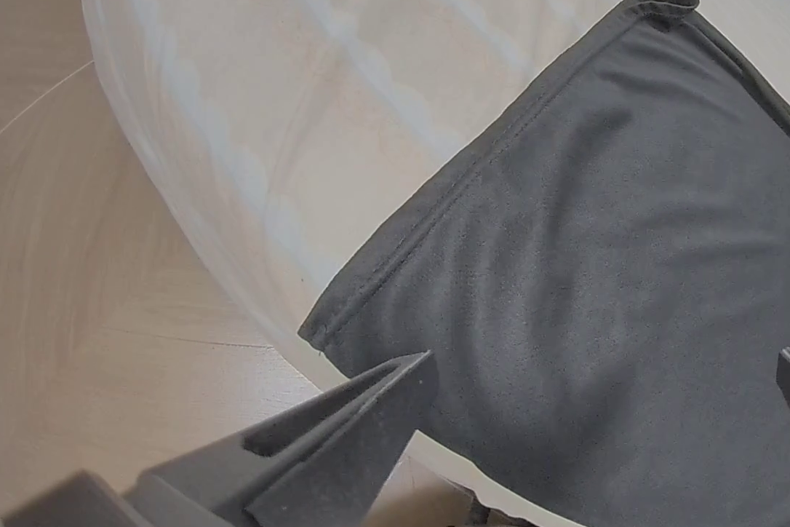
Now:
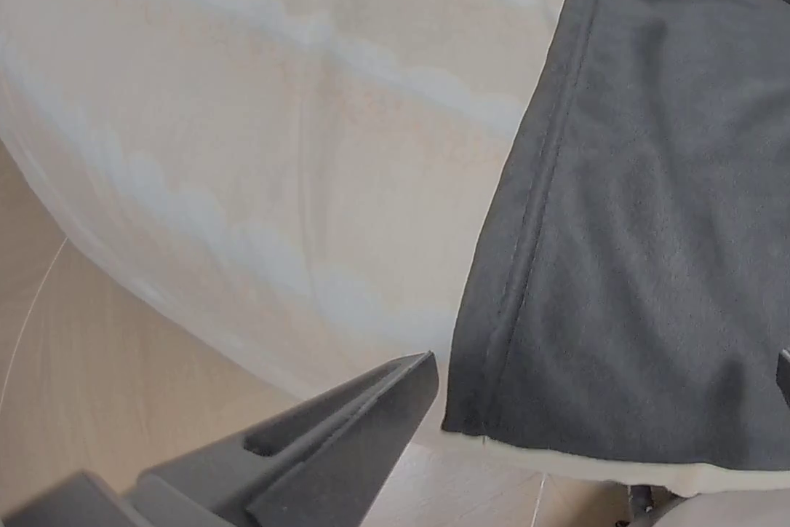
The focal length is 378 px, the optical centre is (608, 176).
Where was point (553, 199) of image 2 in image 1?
[446, 220]
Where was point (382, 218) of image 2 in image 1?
[327, 184]
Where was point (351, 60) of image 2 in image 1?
[358, 61]
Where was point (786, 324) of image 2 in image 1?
[591, 393]
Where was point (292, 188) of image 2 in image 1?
[278, 138]
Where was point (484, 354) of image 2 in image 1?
[345, 299]
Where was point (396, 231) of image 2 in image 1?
[331, 196]
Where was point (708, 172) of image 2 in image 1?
[588, 249]
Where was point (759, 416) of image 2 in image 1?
[529, 450]
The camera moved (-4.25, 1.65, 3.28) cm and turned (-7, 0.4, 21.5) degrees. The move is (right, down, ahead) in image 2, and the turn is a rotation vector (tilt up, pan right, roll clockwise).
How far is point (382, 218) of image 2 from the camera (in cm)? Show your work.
Same point in image 1: (327, 184)
Lens distortion: too large to triangulate
Estimated depth: about 9.8 cm
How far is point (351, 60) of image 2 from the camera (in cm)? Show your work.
Same point in image 1: (358, 61)
Lens distortion: too large to triangulate
Estimated depth: about 11.6 cm
